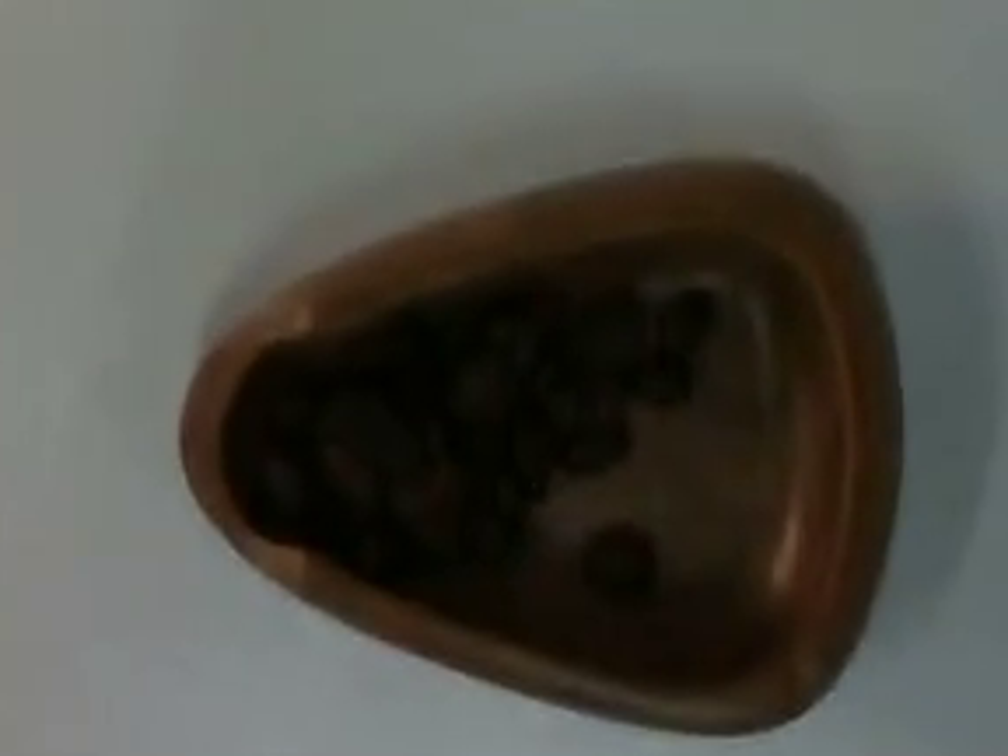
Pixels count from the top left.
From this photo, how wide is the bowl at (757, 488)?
Just about 9.2 centimeters.
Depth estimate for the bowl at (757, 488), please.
Looks like 29.3 centimeters.
